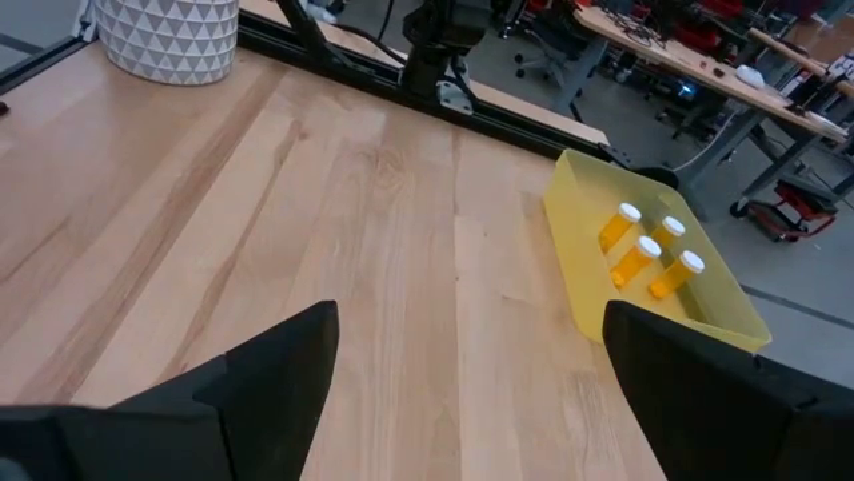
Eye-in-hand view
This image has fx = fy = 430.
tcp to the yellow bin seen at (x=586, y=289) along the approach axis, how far 28.6cm
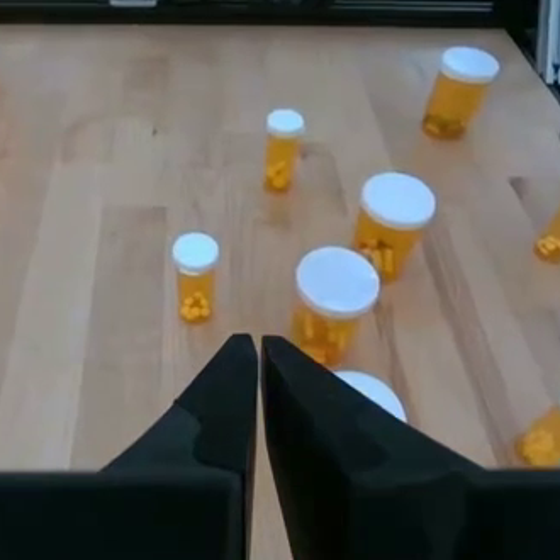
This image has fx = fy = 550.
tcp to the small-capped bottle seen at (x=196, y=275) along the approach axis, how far 19.8cm
